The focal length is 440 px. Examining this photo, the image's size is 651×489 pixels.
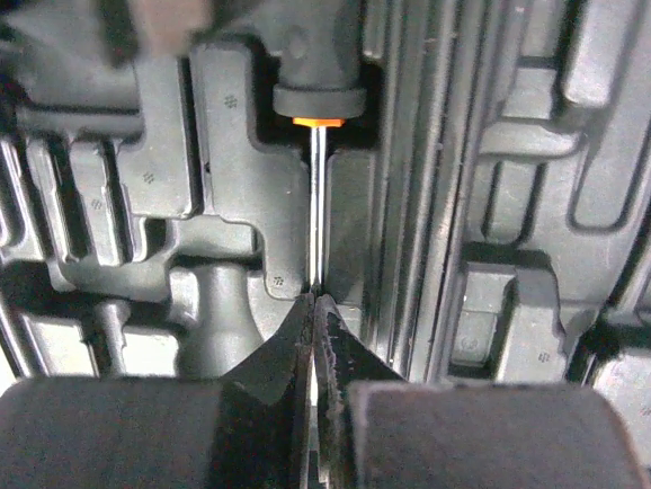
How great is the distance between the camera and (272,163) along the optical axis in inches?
4.52

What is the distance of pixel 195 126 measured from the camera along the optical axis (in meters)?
0.115

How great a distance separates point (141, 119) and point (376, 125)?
0.063m

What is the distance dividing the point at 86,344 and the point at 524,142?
0.151 m

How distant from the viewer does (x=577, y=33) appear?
0.309 ft

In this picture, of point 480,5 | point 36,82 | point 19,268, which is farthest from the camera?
point 19,268

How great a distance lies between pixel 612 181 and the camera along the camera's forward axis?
11.1 cm

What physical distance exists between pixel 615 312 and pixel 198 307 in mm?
126

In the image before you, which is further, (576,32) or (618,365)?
(618,365)

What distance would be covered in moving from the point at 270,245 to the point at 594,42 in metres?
0.090

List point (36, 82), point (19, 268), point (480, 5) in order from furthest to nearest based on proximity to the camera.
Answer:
point (19, 268)
point (36, 82)
point (480, 5)

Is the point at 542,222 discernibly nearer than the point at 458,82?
No

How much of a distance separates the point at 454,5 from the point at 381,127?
0.031 m

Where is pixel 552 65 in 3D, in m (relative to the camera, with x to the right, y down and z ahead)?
(0.051, -0.040, 0.099)

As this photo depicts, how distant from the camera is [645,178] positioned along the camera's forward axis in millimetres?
110

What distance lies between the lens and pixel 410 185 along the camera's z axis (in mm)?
111

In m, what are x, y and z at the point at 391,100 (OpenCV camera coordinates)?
(0.016, -0.034, 0.106)

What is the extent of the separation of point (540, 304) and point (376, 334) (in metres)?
0.046

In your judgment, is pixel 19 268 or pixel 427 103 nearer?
pixel 427 103

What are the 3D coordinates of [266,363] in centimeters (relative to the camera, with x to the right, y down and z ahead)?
(-1.2, 2.4, 8.7)

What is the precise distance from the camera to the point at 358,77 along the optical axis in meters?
0.108

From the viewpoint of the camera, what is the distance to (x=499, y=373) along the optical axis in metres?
0.129

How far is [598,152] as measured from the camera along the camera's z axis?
0.108 meters
